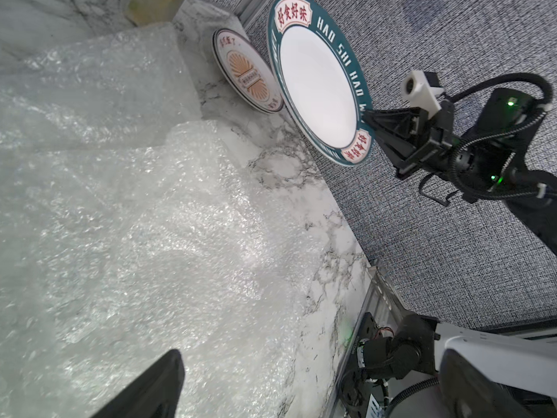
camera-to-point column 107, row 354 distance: 23.2 cm
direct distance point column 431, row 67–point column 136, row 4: 54.9 cm
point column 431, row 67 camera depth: 53.6 cm
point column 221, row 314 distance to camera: 31.8 cm
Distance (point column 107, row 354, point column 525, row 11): 78.5 cm
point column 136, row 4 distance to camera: 37.6 cm
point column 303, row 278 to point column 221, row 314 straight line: 18.0 cm
